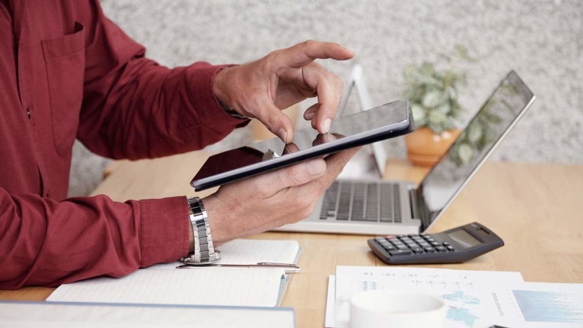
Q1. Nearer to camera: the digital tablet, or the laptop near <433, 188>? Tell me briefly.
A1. Going with the digital tablet.

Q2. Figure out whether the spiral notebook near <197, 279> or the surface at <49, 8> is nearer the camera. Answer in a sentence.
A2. That would be the spiral notebook near <197, 279>.

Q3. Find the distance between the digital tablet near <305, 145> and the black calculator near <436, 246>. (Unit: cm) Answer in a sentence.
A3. I get 21.0 cm.

